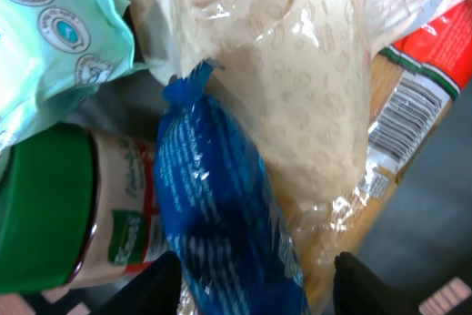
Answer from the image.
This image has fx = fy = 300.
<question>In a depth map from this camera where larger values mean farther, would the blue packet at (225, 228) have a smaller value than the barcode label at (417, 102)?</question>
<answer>Yes</answer>
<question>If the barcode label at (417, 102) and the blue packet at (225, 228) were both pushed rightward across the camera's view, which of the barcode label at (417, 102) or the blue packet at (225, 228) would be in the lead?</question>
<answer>The barcode label</answer>
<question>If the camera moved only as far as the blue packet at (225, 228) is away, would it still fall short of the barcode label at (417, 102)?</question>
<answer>Yes</answer>
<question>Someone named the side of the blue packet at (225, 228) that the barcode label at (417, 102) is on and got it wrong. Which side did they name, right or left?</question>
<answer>Left</answer>
